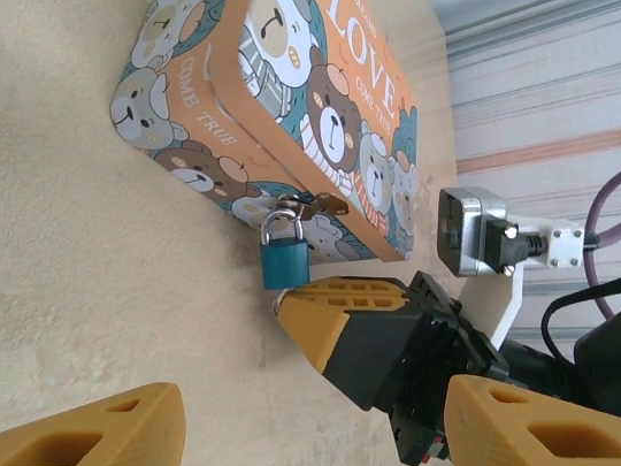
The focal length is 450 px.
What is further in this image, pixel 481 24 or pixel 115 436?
pixel 481 24

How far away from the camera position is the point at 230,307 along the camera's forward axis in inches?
9.38

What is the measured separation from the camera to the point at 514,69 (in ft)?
2.602

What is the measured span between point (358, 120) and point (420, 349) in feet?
0.394

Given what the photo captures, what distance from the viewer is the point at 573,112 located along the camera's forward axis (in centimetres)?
73.4

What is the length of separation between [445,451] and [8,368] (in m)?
0.190

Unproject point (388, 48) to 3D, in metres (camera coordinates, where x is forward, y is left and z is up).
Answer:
(0.281, -0.049, 0.115)

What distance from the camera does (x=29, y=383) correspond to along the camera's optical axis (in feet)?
0.487

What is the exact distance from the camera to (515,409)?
2.94 inches

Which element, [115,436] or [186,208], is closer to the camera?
[115,436]

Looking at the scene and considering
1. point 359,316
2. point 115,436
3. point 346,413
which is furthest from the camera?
point 346,413

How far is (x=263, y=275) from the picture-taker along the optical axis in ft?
0.759

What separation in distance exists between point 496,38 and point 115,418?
915 millimetres

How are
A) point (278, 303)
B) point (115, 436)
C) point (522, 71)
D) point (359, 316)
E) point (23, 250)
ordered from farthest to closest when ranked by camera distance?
1. point (522, 71)
2. point (278, 303)
3. point (359, 316)
4. point (23, 250)
5. point (115, 436)

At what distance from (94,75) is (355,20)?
13.6cm

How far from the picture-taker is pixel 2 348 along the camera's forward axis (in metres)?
0.143

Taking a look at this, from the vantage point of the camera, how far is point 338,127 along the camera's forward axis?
0.208 metres

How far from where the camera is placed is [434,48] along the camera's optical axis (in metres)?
0.712

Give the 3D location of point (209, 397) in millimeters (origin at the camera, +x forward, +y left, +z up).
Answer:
(218, 49, -80)

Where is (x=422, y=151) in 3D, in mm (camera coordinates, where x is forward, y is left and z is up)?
(587, -146, 107)

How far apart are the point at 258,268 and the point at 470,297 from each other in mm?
120

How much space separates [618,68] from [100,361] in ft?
2.768
